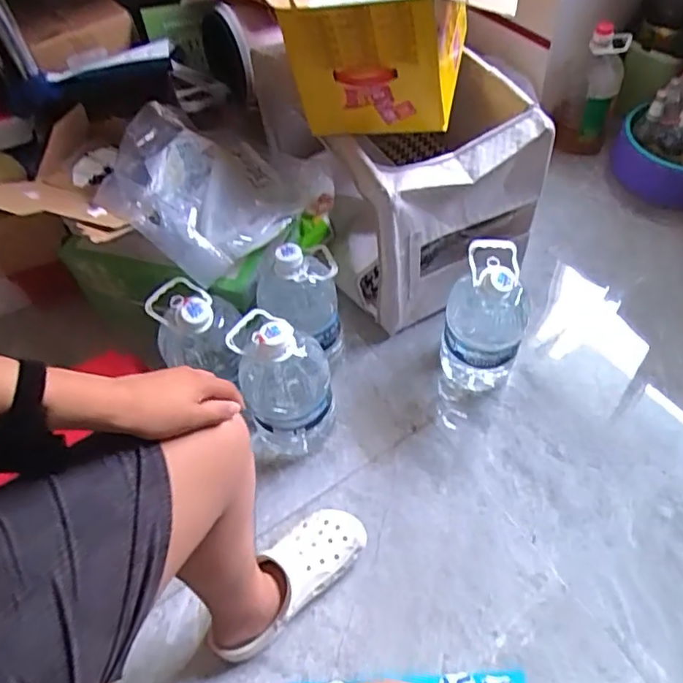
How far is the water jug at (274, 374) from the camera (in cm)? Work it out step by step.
Endpoints: (258, 308), (303, 457)
Actual span ≈ 28.0 cm
Span in pixels = sqrt((303 - 258)^2 + (457 - 308)^2) = 156 px
Focal length ≈ 580 px
Depth = focal length * actual span / span in pixels = 580 * 28.0 / 156 = 104.1 cm
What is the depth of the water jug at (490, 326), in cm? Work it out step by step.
Endpoints: (498, 239), (475, 393)
Actual span ≈ 30.6 cm
Span in pixels = sqrt((498 - 475)^2 + (393 - 239)^2) = 156 px
Depth = focal length * actual span / span in pixels = 580 * 30.6 / 156 = 113.8 cm
